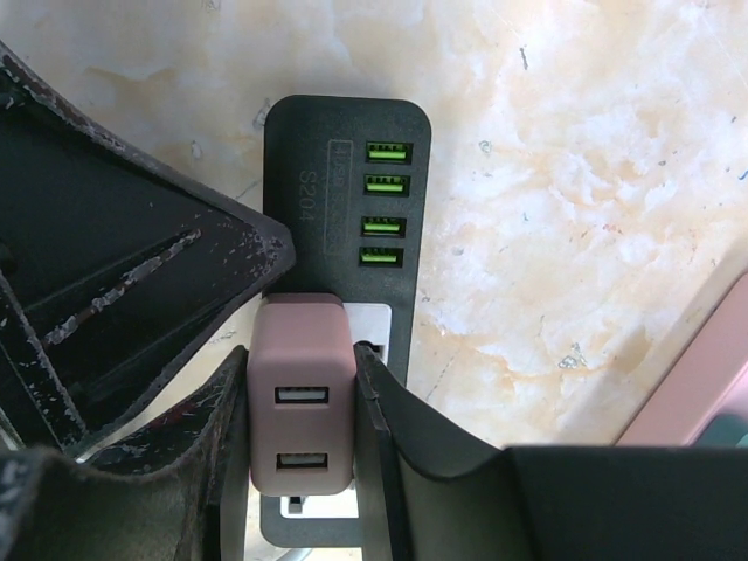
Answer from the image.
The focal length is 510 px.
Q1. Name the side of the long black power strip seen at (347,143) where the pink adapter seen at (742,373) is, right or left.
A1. right

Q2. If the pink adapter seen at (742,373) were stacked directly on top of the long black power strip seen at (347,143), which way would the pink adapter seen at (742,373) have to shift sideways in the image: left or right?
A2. left

